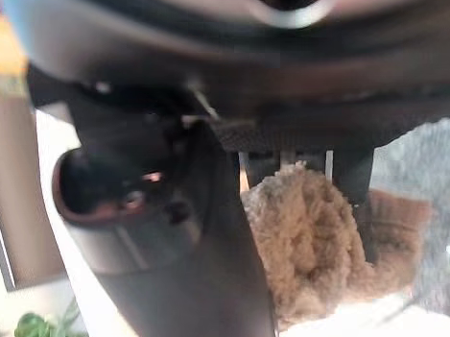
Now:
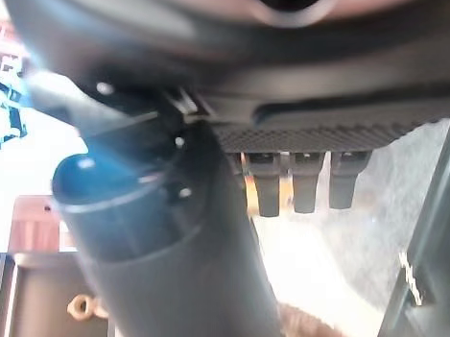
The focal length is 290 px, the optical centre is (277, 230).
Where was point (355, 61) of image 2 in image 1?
on the gripper
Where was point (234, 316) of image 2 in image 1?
moved
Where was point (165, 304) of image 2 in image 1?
moved
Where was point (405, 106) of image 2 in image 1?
on the gripper
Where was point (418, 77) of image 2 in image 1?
on the gripper
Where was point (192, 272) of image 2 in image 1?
moved
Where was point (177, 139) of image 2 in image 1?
on the gripper
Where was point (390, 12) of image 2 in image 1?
on the gripper
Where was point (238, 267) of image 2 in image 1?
moved
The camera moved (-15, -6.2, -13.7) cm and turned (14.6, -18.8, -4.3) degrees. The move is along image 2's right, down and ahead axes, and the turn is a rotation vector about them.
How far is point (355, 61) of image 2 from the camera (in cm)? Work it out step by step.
In image 1: it moves with the camera, so can't triangulate
Estimated depth ~ 5.0 cm
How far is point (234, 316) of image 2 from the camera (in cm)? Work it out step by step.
In image 1: it moved, so can't triangulate
Estimated depth ~ 7.7 cm
